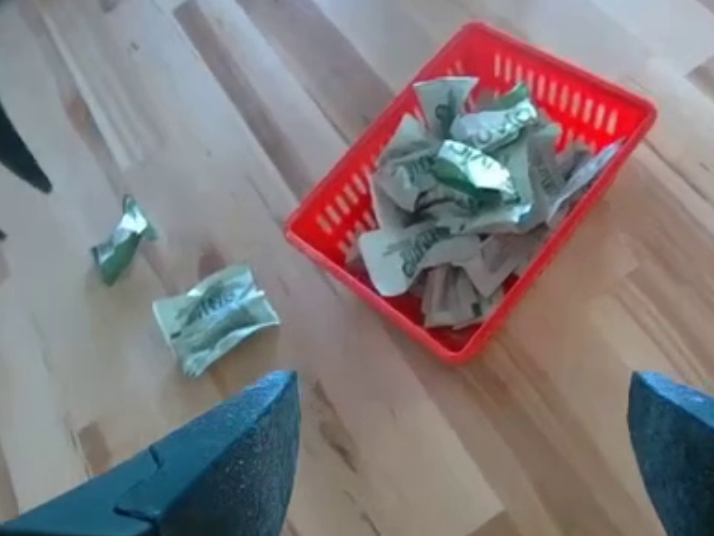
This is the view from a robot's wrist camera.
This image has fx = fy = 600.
In the actual world, the smaller wrapper at 121,239 is how far from the basket at 460,188?
About 22.3 cm, straight-line.
what depth is the basket at 460,188 at
Around 27.9 cm.
If I'm looking through this camera, how far away is the smaller wrapper at 121,239?
Roughly 39.0 cm from the viewpoint.
